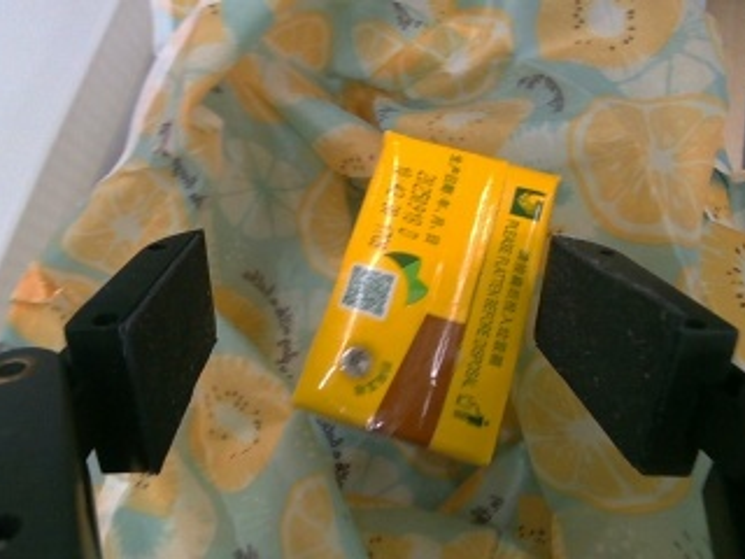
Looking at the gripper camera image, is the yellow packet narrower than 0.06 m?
yes

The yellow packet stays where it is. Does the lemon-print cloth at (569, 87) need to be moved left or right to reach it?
left

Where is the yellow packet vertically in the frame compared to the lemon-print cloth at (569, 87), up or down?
down

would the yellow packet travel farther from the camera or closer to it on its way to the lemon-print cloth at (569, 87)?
farther

